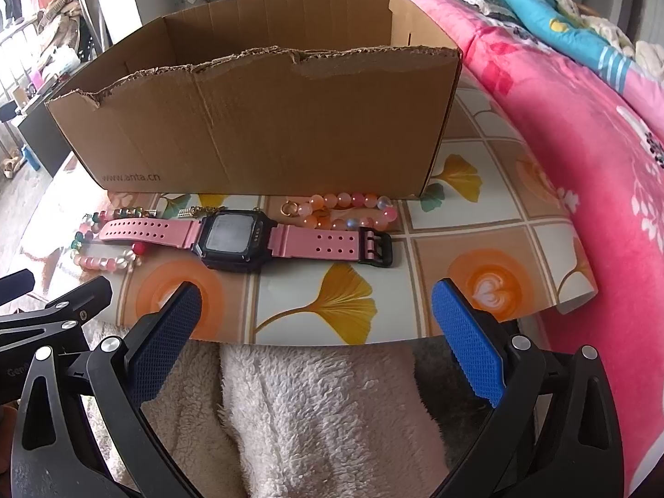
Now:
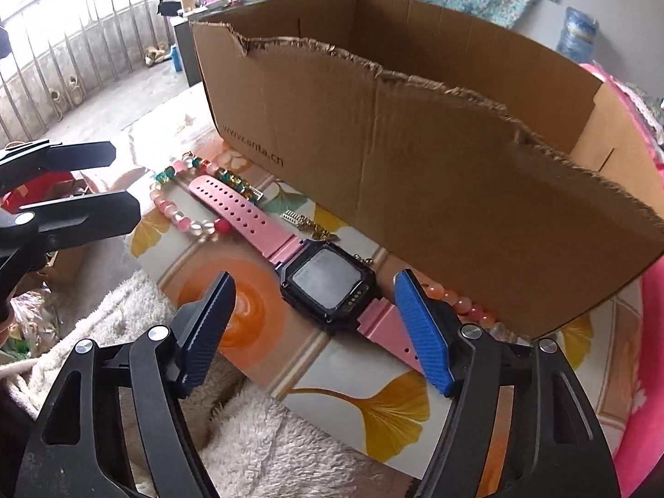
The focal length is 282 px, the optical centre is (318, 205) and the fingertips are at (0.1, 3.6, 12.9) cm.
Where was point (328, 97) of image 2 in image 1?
[167, 105]
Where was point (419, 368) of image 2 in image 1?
[337, 256]
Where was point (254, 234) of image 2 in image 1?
[164, 237]
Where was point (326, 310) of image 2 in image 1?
[241, 254]
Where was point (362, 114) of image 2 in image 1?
[194, 104]
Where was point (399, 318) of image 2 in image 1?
[298, 230]
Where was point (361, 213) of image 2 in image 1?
[232, 178]
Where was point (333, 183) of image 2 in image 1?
[202, 169]
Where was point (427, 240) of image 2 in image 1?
[285, 166]
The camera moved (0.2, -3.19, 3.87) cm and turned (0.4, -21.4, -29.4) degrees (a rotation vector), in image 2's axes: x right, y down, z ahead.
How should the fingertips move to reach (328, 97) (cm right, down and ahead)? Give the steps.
Same point in image 1: (167, 105)
Lens distortion: too large to triangulate
Estimated depth ≈ 11.7 cm
Right of the camera ≈ 0.4 cm
Down from the camera ≈ -4.7 cm
From the fingertips = (right, down, depth) − fingertips = (0.4, -4.7, 11.7) − (0.1, 3.6, 12.9) = (0.3, -8.3, -1.2) cm
Between the fingers? no
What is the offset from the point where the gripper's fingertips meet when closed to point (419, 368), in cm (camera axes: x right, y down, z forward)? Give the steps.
Same point in image 1: (337, 256)
Lens distortion: too large to triangulate
Estimated depth ≈ 11.6 cm
Right of the camera ≈ 5.0 cm
Down from the camera ≈ 8.1 cm
From the fingertips = (right, down, depth) − fingertips = (5.0, 8.1, 11.6) − (0.1, 3.6, 12.9) = (4.9, 4.5, -1.3) cm
Between the fingers? no
